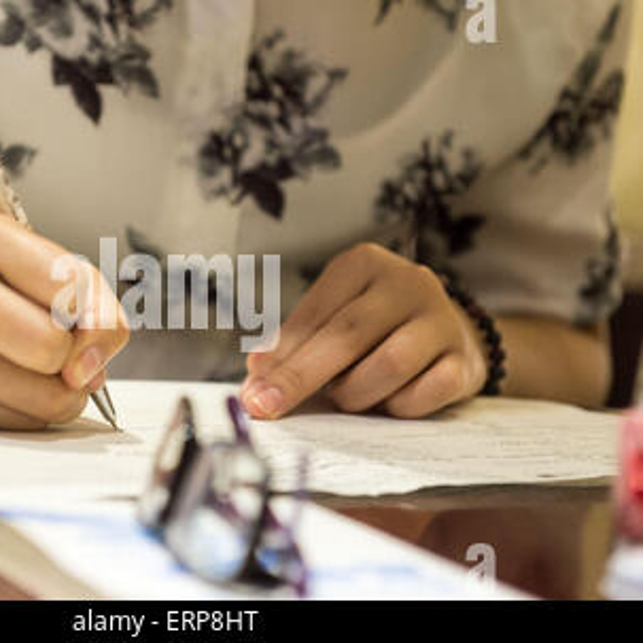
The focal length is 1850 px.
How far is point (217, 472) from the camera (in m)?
0.959
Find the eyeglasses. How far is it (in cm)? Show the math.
Location: (221, 508)
Edge pixels: (166, 429), (300, 595)
Size in pixels = √((300 - 166)² + (595 - 429)²) = 213 px
Physical size ≈ 11.0 cm
Depth = focal length · physical size / size in pixels = 1850 · 11.0 / 213 = 95.5 cm
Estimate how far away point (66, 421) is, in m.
1.228
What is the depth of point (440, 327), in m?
1.405
